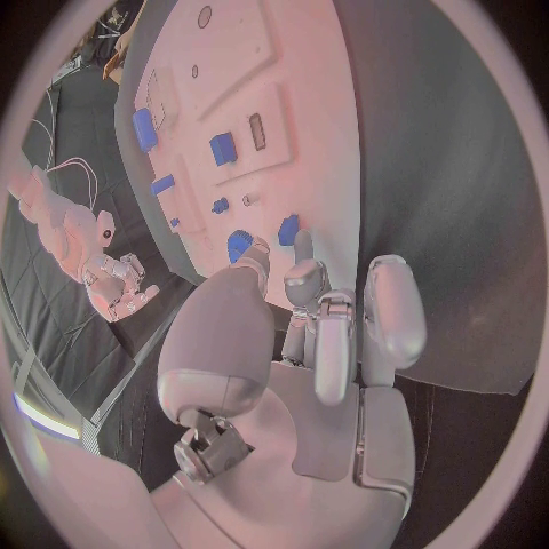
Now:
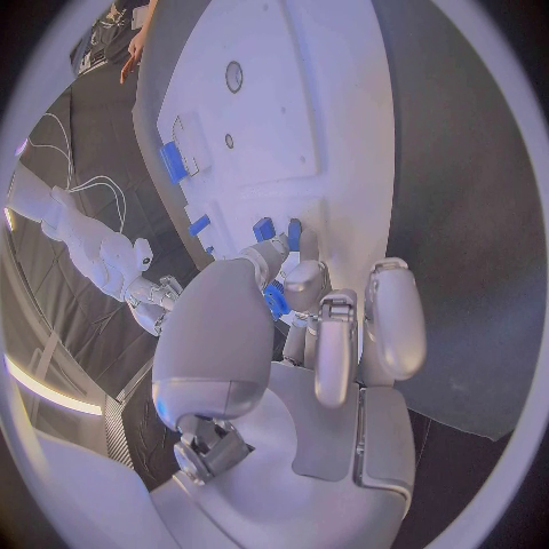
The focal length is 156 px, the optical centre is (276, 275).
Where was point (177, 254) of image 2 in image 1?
[152, 263]
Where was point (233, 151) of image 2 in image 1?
[197, 79]
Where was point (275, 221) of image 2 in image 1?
[234, 135]
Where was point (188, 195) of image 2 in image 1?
[156, 165]
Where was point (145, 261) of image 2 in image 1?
[106, 234]
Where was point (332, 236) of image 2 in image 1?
[294, 124]
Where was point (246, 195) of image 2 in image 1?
[208, 125]
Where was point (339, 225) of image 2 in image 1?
[300, 107]
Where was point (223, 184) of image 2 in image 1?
[187, 128]
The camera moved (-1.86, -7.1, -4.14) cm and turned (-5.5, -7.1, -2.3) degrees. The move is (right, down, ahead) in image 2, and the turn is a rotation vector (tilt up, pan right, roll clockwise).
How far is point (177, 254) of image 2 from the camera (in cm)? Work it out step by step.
Match in image 1: (152, 263)
Lens distortion: too large to triangulate
Depth by eye ≈ 113.2 cm
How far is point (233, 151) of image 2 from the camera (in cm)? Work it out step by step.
Match in image 1: (197, 79)
Lens distortion: too large to triangulate
Depth by eye ≈ 13.2 cm
